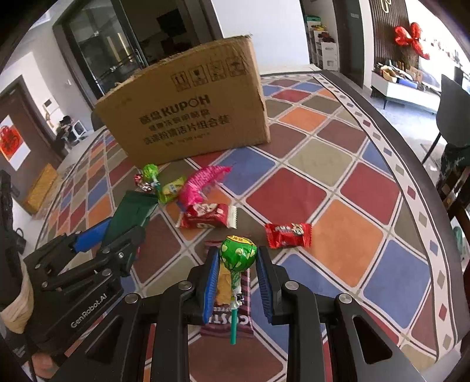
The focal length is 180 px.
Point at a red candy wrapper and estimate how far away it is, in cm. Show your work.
Location: (288, 235)
Edges: (288, 224), (288, 246)
Apparent span = 246 - 224 = 22 px
Actual span ≈ 1.9 cm
Distance from the camera = focal length * actual span / apparent span = 180 * 1.9 / 22 = 15.5 cm
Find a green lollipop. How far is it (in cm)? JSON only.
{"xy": [237, 252], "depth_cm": 10.7}
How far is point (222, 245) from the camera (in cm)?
11.2
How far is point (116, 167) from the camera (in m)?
0.333
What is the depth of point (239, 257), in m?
0.106
